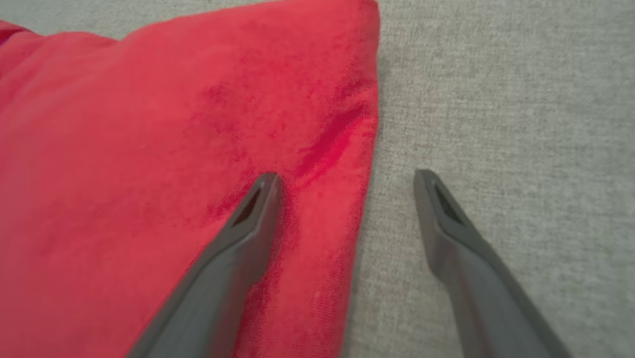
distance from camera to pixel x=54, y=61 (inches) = 6.2
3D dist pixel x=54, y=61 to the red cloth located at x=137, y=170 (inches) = 3.6
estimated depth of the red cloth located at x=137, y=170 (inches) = 4.5
